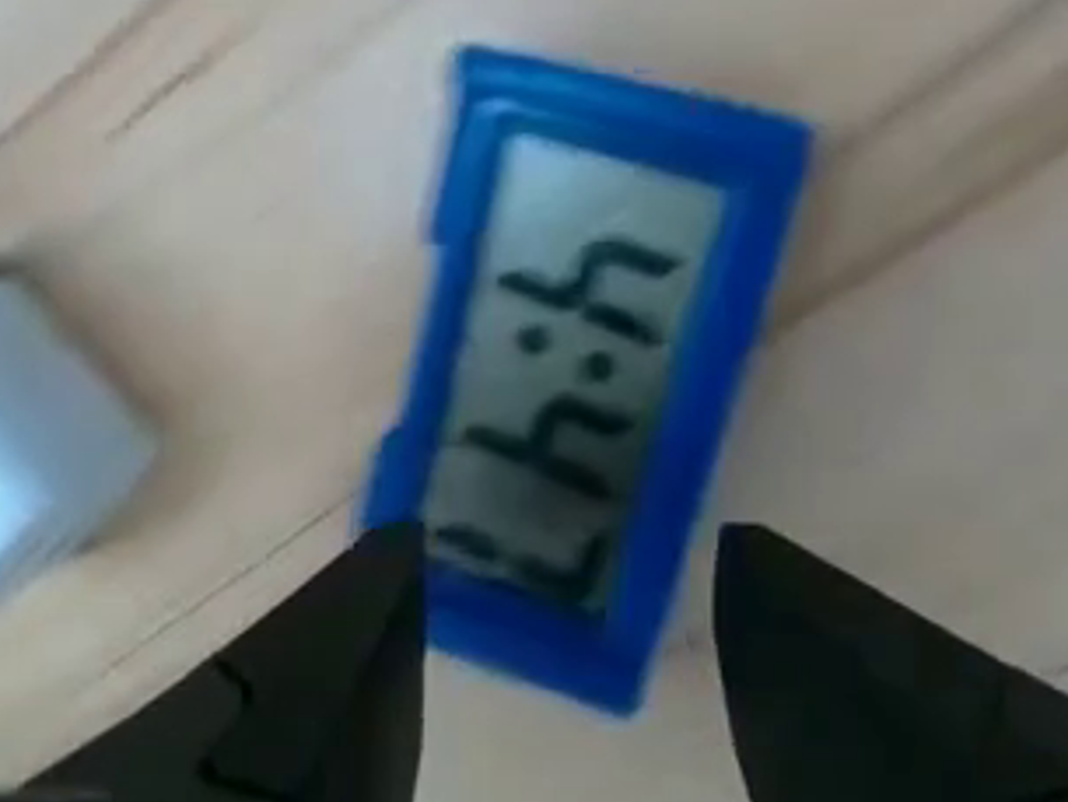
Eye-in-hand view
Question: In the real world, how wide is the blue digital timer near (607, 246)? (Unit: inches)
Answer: 1.2 in

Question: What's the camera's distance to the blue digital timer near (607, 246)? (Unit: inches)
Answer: 4.3 in

